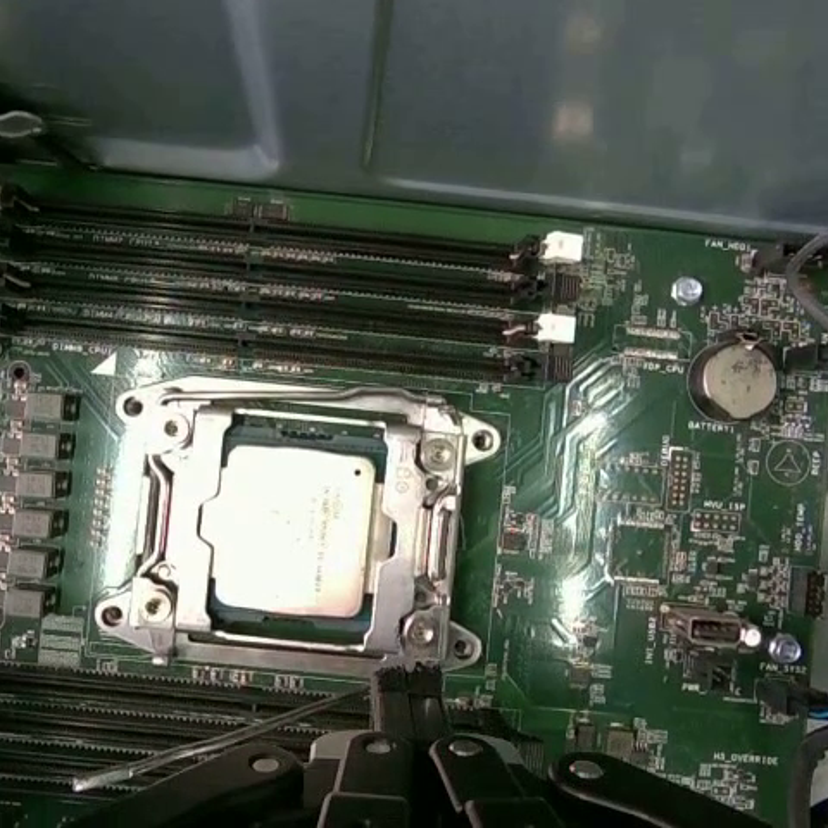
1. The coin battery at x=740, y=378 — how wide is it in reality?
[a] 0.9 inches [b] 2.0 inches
[a]
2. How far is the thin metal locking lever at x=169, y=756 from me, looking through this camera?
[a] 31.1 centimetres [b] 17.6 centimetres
[b]
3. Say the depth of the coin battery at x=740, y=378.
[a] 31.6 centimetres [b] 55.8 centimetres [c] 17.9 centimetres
[c]
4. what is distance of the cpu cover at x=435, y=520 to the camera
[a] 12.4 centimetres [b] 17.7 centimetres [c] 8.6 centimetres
[b]
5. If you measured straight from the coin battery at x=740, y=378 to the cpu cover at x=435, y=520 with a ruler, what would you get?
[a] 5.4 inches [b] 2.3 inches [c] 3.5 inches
[c]
